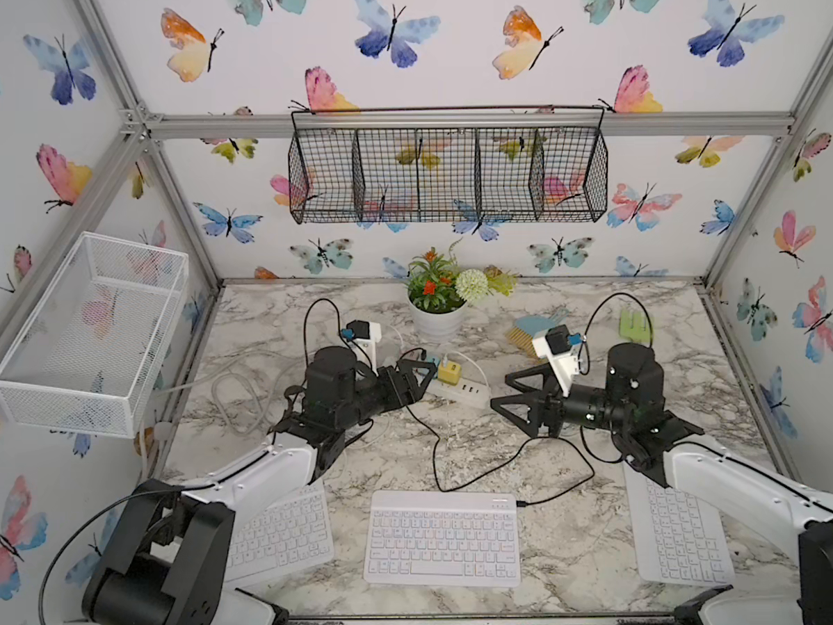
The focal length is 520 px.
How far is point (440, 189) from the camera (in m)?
1.031
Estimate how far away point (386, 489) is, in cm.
91.4
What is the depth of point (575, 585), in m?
0.821
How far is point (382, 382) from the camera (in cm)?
77.9
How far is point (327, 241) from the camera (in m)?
1.199
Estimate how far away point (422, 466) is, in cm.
94.1
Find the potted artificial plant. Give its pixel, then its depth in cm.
(439, 294), 100.6 cm
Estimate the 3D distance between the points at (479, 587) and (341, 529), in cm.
24.1
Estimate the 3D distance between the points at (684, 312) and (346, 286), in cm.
77.5
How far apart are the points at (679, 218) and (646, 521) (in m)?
0.648
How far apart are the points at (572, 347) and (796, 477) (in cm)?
61.0
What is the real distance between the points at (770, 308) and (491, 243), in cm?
59.2
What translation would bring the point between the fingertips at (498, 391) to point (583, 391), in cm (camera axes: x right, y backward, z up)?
11.1, 6.2, 0.6
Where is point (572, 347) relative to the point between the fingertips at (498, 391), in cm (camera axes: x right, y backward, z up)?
9.4, 7.1, 6.8
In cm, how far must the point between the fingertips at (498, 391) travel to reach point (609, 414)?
16.9
